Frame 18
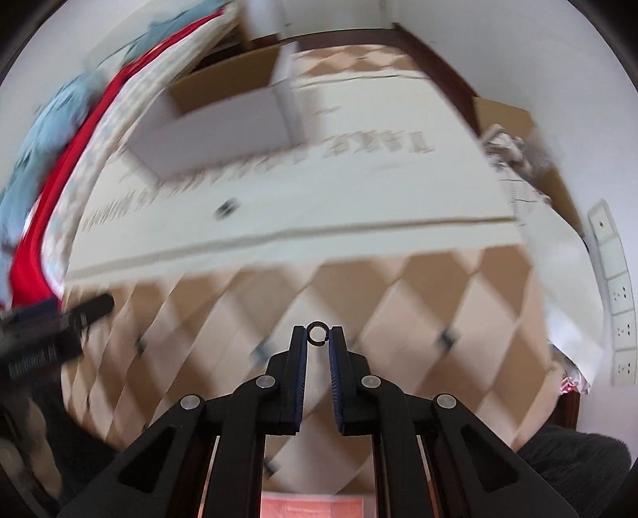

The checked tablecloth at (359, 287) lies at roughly sixteen centimetres from the camera.
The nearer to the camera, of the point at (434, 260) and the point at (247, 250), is the point at (434, 260).
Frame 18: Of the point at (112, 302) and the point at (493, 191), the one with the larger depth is the point at (493, 191).
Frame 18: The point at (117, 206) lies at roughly twenty-five centimetres from the camera.
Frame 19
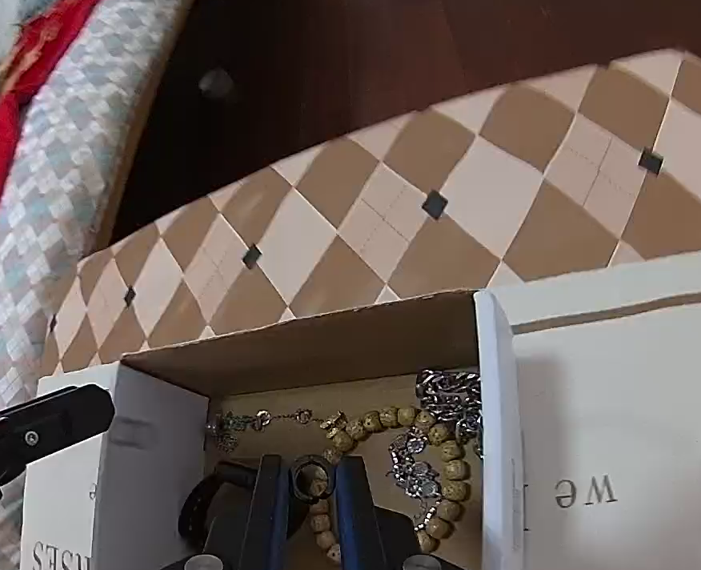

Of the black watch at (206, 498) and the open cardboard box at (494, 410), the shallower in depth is the open cardboard box.
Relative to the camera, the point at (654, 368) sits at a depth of eighteen centimetres.
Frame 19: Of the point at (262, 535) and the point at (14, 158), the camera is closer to the point at (262, 535).
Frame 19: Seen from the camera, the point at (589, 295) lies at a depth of twenty-one centimetres.
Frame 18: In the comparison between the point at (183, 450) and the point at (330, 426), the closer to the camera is the point at (183, 450).
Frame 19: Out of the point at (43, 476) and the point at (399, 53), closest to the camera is the point at (43, 476).
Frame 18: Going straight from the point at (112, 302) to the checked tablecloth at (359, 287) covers eighteen centimetres.
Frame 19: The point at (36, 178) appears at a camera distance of fifty-five centimetres.
